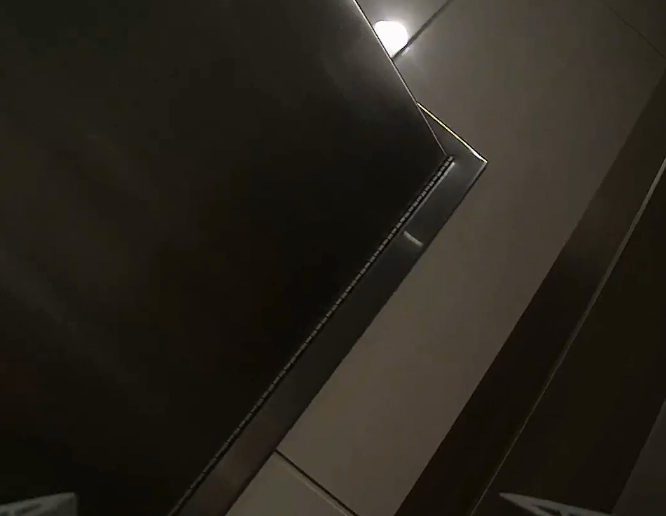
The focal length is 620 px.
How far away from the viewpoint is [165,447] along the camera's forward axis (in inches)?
14.90

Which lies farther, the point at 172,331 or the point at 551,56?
the point at 551,56

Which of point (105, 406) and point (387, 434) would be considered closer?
point (105, 406)

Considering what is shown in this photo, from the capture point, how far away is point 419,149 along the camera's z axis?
0.520 metres

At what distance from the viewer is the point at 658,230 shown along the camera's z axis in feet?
0.809

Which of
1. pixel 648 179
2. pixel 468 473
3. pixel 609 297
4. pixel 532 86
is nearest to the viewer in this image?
pixel 468 473

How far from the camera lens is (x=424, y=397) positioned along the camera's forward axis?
1.491 feet

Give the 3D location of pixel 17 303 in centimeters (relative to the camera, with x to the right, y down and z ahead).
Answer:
(-17.2, 2.2, 32.3)

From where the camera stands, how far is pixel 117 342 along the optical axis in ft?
1.183

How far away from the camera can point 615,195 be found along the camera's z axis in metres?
0.277

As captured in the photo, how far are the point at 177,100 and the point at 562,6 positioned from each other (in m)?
0.460

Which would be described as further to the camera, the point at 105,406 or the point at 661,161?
the point at 105,406

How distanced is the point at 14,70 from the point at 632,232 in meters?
0.312

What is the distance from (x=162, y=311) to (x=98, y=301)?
0.041 m

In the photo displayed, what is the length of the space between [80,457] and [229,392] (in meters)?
0.105

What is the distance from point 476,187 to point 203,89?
250 mm

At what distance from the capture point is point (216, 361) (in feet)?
1.320

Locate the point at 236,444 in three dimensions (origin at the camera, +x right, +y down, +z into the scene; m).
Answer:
(-0.064, 0.122, 0.399)

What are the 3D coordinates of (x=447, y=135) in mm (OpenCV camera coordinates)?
(100, -108, 547)

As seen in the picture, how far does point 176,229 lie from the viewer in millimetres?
384

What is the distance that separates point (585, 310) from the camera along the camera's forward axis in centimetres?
22.3

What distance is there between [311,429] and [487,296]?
182 mm

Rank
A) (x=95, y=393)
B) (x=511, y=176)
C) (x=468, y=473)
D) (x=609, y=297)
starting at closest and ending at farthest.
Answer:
(x=468, y=473)
(x=609, y=297)
(x=95, y=393)
(x=511, y=176)
